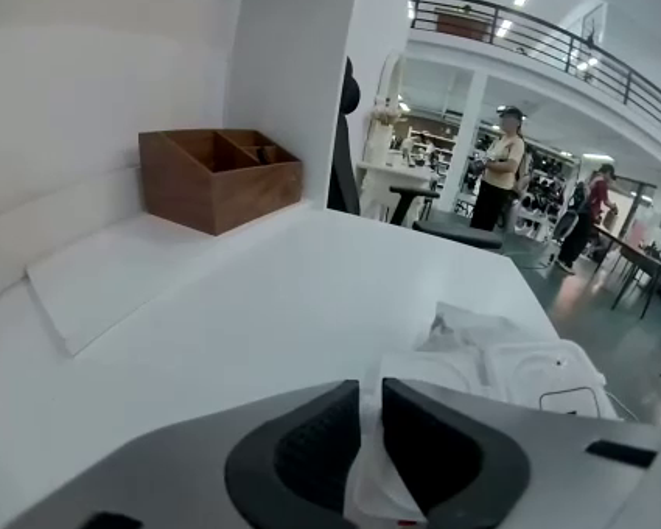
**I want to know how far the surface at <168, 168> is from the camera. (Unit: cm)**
26 cm

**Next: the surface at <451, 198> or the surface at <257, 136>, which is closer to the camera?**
the surface at <257, 136>

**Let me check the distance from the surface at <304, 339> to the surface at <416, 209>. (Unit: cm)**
135 cm

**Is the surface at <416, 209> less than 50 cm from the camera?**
no

